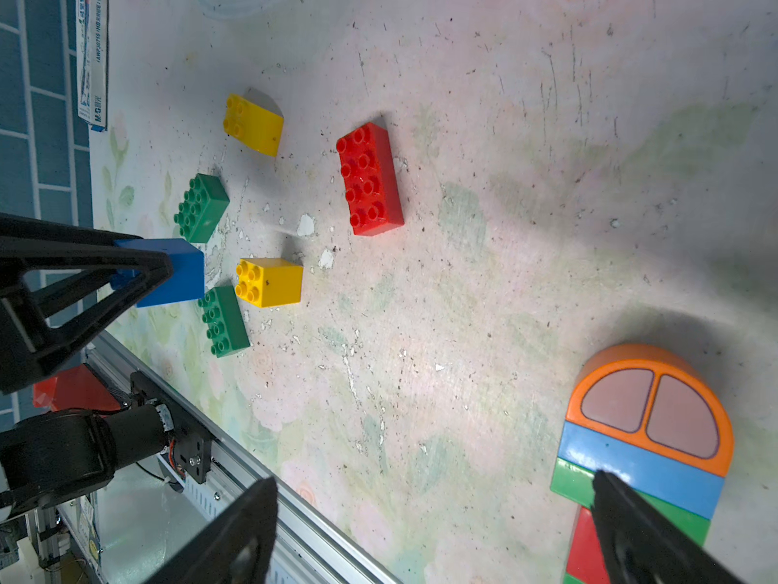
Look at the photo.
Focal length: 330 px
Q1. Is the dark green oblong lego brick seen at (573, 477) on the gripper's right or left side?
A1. Easy: right.

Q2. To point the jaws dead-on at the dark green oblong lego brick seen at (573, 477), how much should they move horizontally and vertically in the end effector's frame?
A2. You'd move 72 mm right and 59 mm down.

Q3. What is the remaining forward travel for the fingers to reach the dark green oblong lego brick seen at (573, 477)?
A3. About 49 mm.

